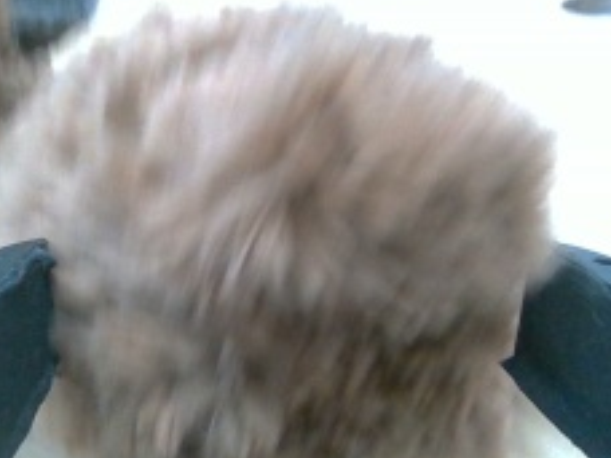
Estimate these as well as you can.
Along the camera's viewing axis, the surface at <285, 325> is 3.1 inches out.
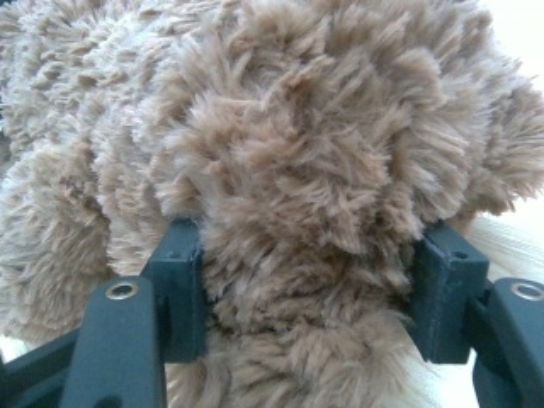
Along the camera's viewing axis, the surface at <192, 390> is 3.4 inches out.
